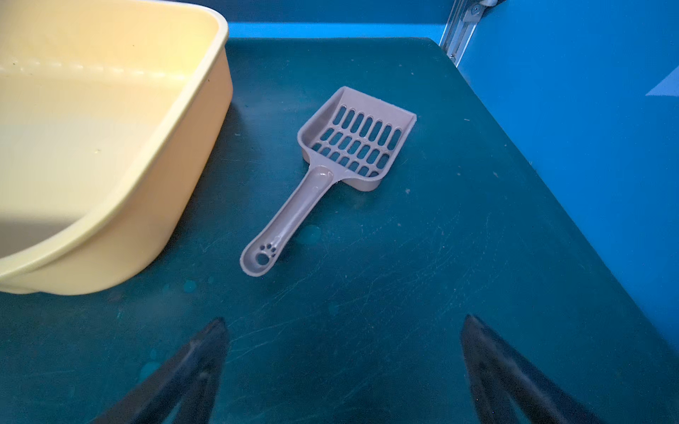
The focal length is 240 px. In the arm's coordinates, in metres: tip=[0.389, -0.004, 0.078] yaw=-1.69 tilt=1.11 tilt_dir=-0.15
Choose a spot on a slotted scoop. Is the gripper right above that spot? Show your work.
Slotted scoop: pixel (346, 154)
Where the gripper would land: (331, 362)
Gap right in the picture: about 0.009 m
Gap up in the picture: about 0.161 m
Picture right, in the arm's axes = (cos(yaw), sin(yaw)) = (cos(-1.69), sin(-1.69)) = (-0.119, -0.993)
Picture up, in the arm's axes = (-sin(yaw), cos(yaw)) = (0.993, -0.119)
Move = gap right * picture right + gap up * picture up = 0.009 * (-0.119, -0.993) + 0.161 * (0.993, -0.119) = (0.159, -0.028) m
Goal = tip + move = (0.389, -0.004) + (0.159, -0.028) = (0.548, -0.032) m
Length of the move = sqrt(0.159^2 + (-0.028)^2) = 0.161 m
Lined up (within 0.02 m)? 0.161 >= 0.02, so no
